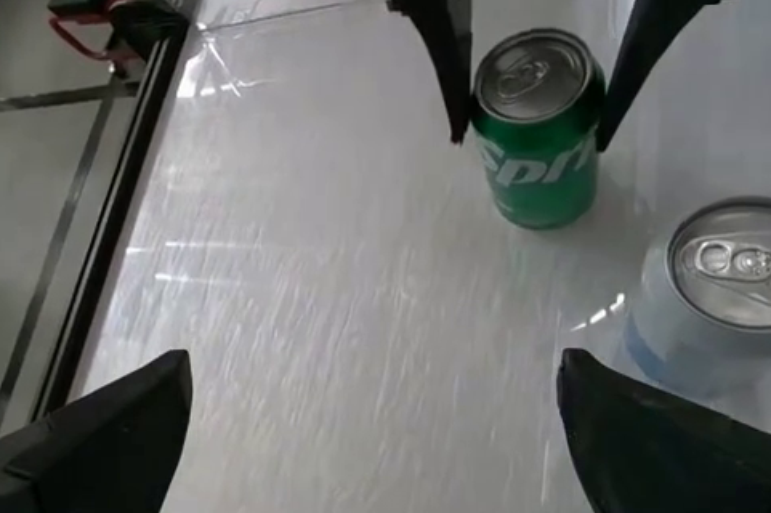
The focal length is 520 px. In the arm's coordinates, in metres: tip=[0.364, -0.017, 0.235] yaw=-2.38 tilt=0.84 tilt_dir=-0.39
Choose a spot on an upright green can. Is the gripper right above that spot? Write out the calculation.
Upright green can: pixel (537, 130)
Going straight down, the gripper lands at: (515, 462)
Gap right in the image: about 0.045 m
Gap up in the image: about 0.140 m
Image right, in the arm's axes = (cos(yaw), sin(yaw)) = (cos(-2.38), sin(-2.38)) = (-0.724, -0.690)
Image up, in the arm's axes = (-sin(yaw), cos(yaw)) = (0.690, -0.724)
Move = gap right * image right + gap up * image up = 0.045 * (-0.724, -0.690) + 0.140 * (0.690, -0.724) = (0.064, -0.132) m
Goal = tip + move = (0.364, -0.017) + (0.064, -0.132) = (0.428, -0.149) m
Length of the move = sqrt(0.064^2 + (-0.132)^2) = 0.147 m
Lined up (within 0.02 m)? 0.147 >= 0.02, so no
